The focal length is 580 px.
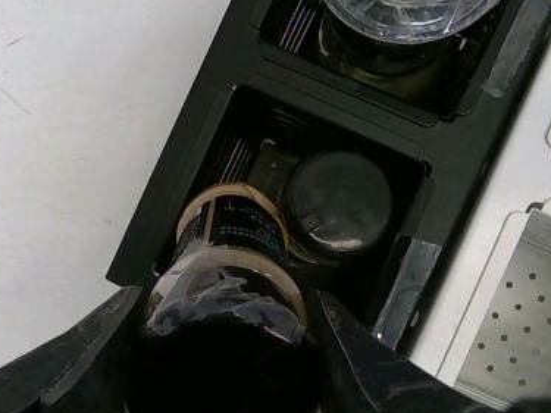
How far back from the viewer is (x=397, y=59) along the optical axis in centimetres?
21.4

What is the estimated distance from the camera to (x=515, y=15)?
0.674ft

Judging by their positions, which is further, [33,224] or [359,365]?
[33,224]

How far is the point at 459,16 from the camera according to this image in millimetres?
181

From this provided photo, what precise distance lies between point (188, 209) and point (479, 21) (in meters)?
0.122

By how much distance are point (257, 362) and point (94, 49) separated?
295mm

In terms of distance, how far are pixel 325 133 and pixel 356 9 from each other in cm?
5.2

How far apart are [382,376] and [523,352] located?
0.241 metres

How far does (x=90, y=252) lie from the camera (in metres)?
0.346

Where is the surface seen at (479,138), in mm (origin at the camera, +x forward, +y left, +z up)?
(203, -70, 23)

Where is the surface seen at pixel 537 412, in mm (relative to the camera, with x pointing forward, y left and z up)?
(39, -18, -14)

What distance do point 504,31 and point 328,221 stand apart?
0.089 meters

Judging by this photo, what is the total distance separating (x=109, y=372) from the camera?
0.105 meters

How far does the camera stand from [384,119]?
0.676 feet

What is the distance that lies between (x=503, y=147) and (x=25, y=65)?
291mm

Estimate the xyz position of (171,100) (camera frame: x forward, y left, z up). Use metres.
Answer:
(0.349, 0.063, 0.063)

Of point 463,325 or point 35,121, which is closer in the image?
point 463,325

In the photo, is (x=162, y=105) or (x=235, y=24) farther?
(x=162, y=105)

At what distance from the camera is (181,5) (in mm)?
354

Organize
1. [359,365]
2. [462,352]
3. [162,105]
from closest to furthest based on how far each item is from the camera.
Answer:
[359,365] < [462,352] < [162,105]

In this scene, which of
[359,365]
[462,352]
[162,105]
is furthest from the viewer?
[162,105]

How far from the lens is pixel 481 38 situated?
212 millimetres

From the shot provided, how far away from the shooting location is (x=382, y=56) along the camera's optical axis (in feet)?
0.681
